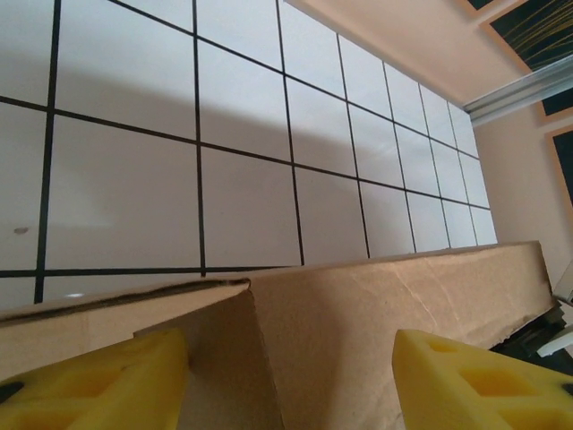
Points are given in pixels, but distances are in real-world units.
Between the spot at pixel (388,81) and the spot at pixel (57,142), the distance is 0.439 m.
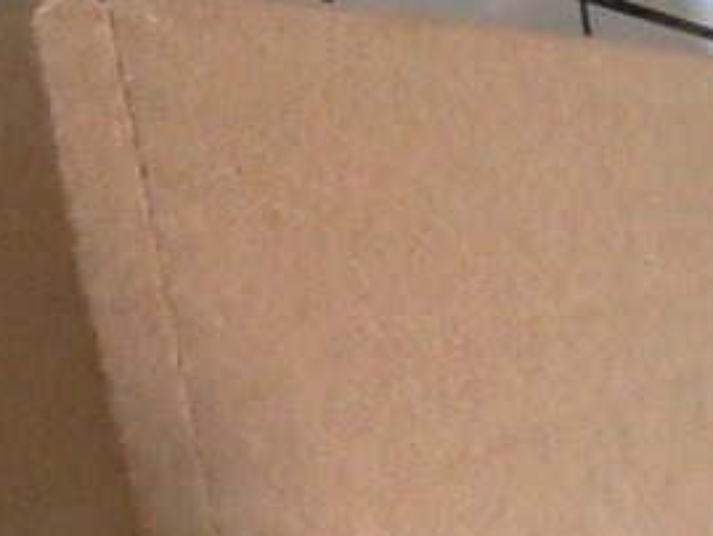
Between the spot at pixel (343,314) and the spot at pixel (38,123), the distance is 0.037 m.
